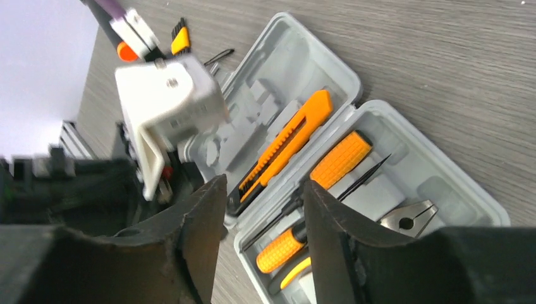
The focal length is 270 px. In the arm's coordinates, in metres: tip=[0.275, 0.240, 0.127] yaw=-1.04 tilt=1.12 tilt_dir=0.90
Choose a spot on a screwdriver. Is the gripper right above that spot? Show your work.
Screwdriver: pixel (345, 156)
Spot straight below the gripper: (341, 183)
Error right in the image ~ 0.014 m
Error up in the image ~ 0.021 m
Image right, in the arm's axes = (cos(yaw), sin(yaw)) = (cos(-1.04), sin(-1.04)) = (0.506, -0.862)
Image up, in the arm's axes = (-sin(yaw), cos(yaw)) = (0.862, 0.506)
Move = error right * image right + error up * image up = 0.014 * (0.506, -0.862) + 0.021 * (0.862, 0.506) = (0.025, -0.001) m
Goal = tip + move = (0.275, 0.240) + (0.025, -0.001) = (0.300, 0.239) m
Distance to move = sqrt(0.025**2 + (-0.001)**2) = 0.025 m
Lined up (within 0.02 m)? 0.025 >= 0.02, so no
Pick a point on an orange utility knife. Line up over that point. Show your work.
Orange utility knife: pixel (311, 115)
Spot straight below the gripper: (341, 183)
Error right in the image ~ -0.014 m
Error up in the image ~ 0.057 m
Image right, in the arm's axes = (cos(yaw), sin(yaw)) = (cos(-1.04), sin(-1.04)) = (0.506, -0.862)
Image up, in the arm's axes = (-sin(yaw), cos(yaw)) = (0.862, 0.506)
Move = error right * image right + error up * image up = -0.014 * (0.506, -0.862) + 0.057 * (0.862, 0.506) = (0.042, 0.041) m
Goal = tip + move = (0.275, 0.240) + (0.042, 0.041) = (0.317, 0.281) m
Distance to move = sqrt(0.042**2 + 0.041**2) = 0.059 m
Already lined up (within 0.02 m)? 0.059 >= 0.02, so no
